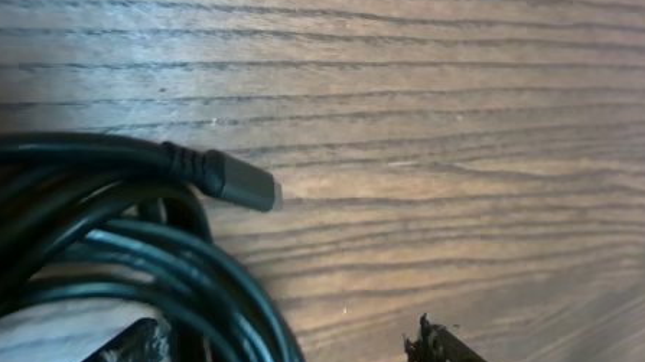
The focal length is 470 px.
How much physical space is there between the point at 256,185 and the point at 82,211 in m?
0.05

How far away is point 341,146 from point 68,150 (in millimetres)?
76

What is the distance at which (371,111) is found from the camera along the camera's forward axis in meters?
0.15

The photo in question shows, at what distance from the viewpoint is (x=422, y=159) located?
0.536 feet

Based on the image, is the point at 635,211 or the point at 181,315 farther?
the point at 635,211

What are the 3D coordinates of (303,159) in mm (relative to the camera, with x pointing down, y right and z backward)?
(-6, -6, -136)

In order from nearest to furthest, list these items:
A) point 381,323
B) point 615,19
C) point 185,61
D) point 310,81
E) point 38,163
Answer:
point 38,163, point 185,61, point 310,81, point 381,323, point 615,19

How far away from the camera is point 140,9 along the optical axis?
0.10 m

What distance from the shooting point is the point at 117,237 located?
9.8cm

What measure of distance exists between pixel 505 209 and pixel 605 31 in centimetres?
9.8

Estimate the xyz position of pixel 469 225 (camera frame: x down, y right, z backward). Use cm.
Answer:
(1.7, 5.6, -18.3)

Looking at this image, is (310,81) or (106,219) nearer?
(106,219)

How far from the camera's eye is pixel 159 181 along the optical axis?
0.339 ft

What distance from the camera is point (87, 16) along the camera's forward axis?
0.325 ft

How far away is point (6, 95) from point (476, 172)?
0.15 m

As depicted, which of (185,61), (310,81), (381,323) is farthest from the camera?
(381,323)

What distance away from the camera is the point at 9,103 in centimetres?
9.3

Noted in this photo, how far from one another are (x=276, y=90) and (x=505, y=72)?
0.328 feet

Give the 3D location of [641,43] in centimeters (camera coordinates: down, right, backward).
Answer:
(-6.7, 15.6, -23.7)

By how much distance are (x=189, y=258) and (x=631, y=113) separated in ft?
0.77

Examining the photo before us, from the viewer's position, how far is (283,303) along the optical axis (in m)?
0.14

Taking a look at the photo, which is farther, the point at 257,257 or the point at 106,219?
the point at 257,257

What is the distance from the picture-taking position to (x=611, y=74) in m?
0.23
